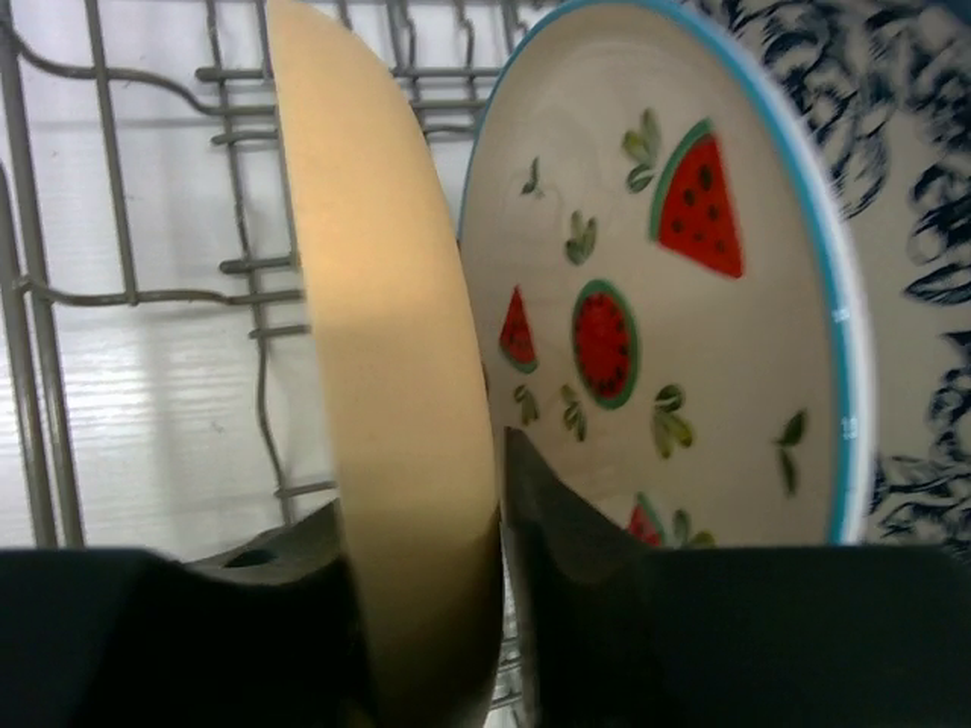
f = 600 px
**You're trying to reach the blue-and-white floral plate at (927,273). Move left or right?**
right

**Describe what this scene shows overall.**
Several plates stand on edge in a metal wire rack. One is a plain orange-yellow, the next is decorated with watermelon pictures and has a blue rim, and a third has a dark blue pattern on white. Dark, blurry gripper parts fill the bottom of the view.

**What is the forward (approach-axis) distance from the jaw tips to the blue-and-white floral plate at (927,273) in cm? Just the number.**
2.4

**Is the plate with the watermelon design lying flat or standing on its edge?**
Standing on its edge

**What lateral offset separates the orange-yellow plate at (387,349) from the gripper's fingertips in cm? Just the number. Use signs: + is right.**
-0.9

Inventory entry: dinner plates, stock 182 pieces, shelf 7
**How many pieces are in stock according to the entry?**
182 pieces

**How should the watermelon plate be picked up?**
Grip it gently by the rim and lift it straight up

